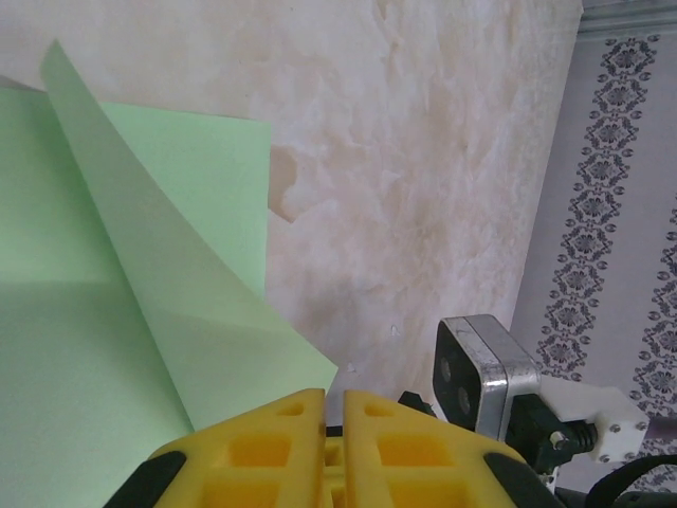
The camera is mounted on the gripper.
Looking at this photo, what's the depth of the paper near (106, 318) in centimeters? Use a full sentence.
From the viewpoint of this photo, the paper near (106, 318) is 11.4 centimetres away.

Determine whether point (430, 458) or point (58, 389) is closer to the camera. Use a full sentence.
Of point (430, 458) and point (58, 389), the camera is closer to point (430, 458).

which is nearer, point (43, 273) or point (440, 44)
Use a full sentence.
Between point (43, 273) and point (440, 44), the one more in the foreground is point (43, 273).

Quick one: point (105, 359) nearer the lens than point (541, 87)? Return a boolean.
true

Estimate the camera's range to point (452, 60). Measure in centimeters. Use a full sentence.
Relative to the camera, point (452, 60) sits at a depth of 27.0 centimetres.

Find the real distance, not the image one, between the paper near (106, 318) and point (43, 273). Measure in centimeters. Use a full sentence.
The paper near (106, 318) and point (43, 273) are 2.1 centimetres apart.

